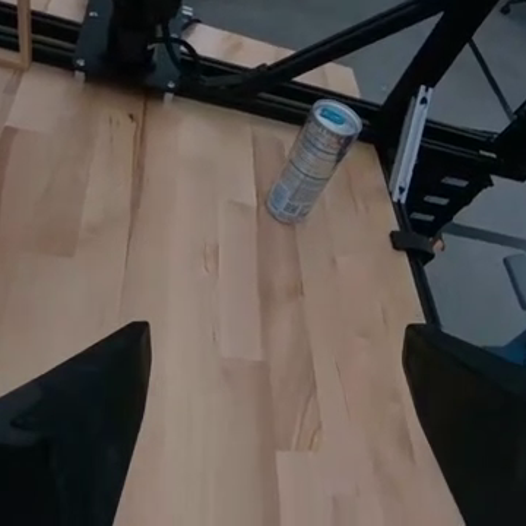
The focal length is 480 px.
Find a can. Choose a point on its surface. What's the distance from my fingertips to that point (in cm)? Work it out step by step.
Where the fingertips would meet: at (289, 350), depth ≈ 11.0 cm
Can: at (332, 129), depth ≈ 44.7 cm
Forward = object depth − fingertip depth = 44.7 − 11.0 = 33.7 cm
Right of the fingertips ≈ 7.2 cm
Down from the fingertips ≈ -15.0 cm
Straight-line distance = √(forward² + right² + down²) = √(33.7² + 7.2² + (-15.0)²) = 37.6 cm
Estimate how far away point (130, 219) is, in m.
0.48
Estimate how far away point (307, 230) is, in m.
0.55
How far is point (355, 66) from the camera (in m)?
2.52
